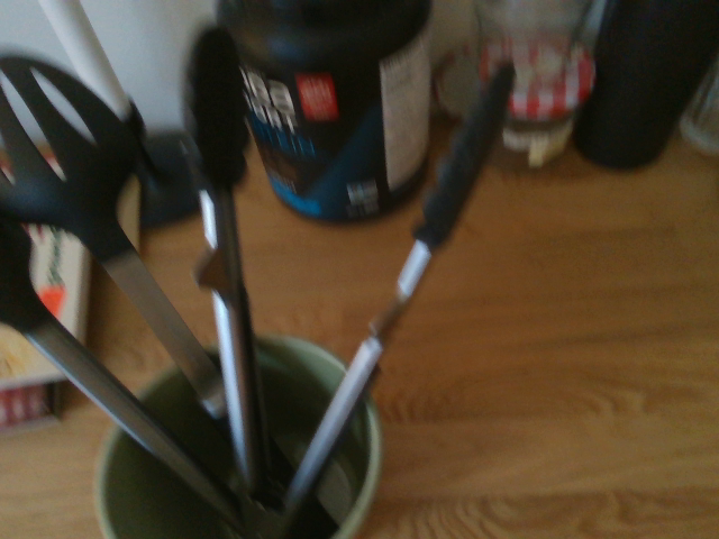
Q: What's the camera depth reading for point (x=425, y=519)? In cm, please.
A: 41.5 cm
Q: camera to point (x=57, y=487) distance pls
In cm, please.
A: 44.0 cm
Q: camera to point (x=121, y=362) distance pls
In cm, please.
A: 48.7 cm
Q: Guess how far point (x=348, y=284) is from the lens. In cm, please.
A: 51.6 cm
